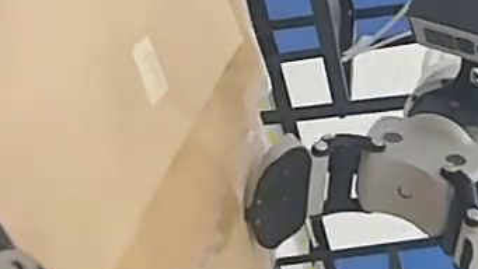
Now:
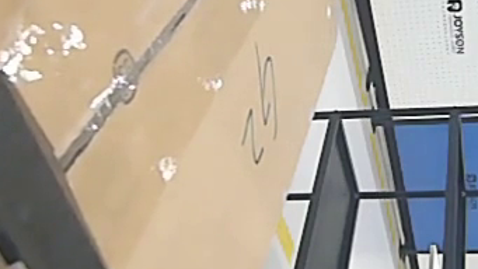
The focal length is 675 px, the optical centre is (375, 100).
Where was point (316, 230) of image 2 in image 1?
out of view
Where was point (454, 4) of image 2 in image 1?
hidden
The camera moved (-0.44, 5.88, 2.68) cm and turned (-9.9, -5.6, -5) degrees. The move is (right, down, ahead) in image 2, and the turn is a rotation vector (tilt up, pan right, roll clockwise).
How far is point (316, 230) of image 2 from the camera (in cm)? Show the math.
In image 1: out of view, so can't triangulate
Depth ≈ 165.1 cm
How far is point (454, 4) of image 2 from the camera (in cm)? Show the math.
In image 1: hidden, so can't triangulate
Depth ≈ 346.5 cm
